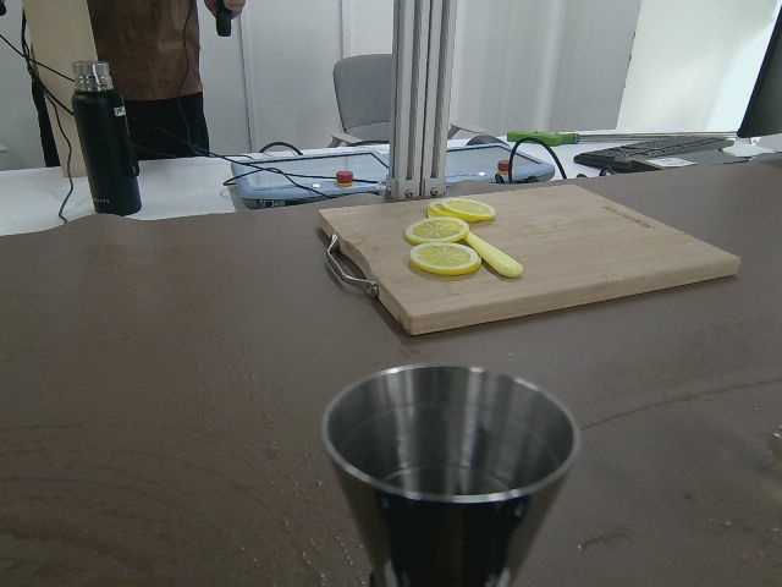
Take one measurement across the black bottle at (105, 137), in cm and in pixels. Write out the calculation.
Actual size ≈ 7.0 cm
Edge pixels: (81, 143), (129, 132)
Size in pixels = √((129 - 81)² + (143 - 132)²) = 49 px
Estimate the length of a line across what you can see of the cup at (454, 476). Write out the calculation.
Actual size ≈ 6.0 cm
Edge pixels: (337, 476), (565, 476)
Size in pixels = 565 - 337 = 228 px
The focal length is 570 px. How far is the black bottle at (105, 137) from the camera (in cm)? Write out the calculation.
Distance = focal length × actual size / size in pixels = 570 × 7.0 / 49 = 81.4 cm
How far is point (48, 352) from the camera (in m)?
0.375
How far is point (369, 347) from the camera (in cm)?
39.3
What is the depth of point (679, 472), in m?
0.296
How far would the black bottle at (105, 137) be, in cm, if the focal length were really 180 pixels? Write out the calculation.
Distance = focal length × actual size / size in pixels = 180 × 7.0 / 49 = 25.7 cm
